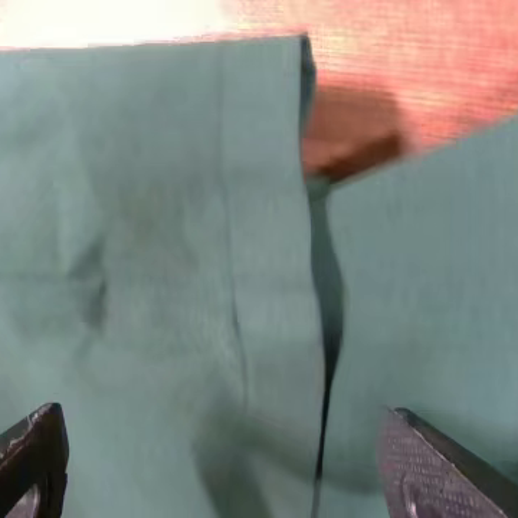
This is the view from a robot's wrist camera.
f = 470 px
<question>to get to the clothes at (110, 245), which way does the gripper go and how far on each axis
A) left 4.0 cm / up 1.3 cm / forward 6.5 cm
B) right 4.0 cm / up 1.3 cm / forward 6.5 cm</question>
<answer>A</answer>
